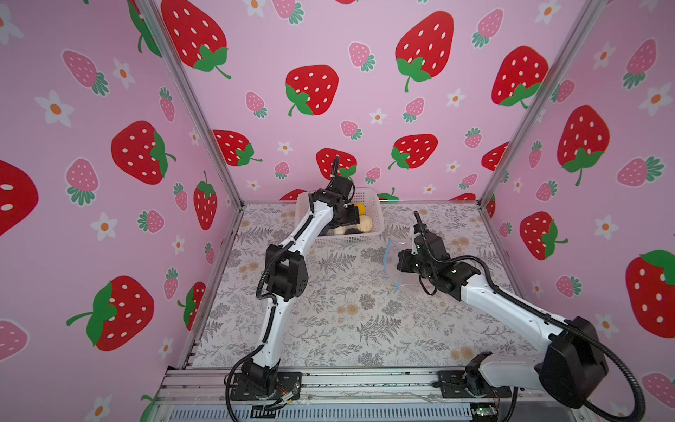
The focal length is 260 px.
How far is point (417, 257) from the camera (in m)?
0.723
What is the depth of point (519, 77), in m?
0.852
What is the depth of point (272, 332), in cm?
64.1
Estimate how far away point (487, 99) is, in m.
0.911
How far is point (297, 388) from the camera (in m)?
0.747
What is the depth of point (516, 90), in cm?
88.7
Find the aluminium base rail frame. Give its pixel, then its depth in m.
(186, 394), 0.744 m
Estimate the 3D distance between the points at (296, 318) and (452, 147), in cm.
90.4
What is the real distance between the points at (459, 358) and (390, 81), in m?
0.930
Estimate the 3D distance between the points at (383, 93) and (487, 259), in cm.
75.7
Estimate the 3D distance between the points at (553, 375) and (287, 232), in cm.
95.6
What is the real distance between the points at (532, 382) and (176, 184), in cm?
107.3
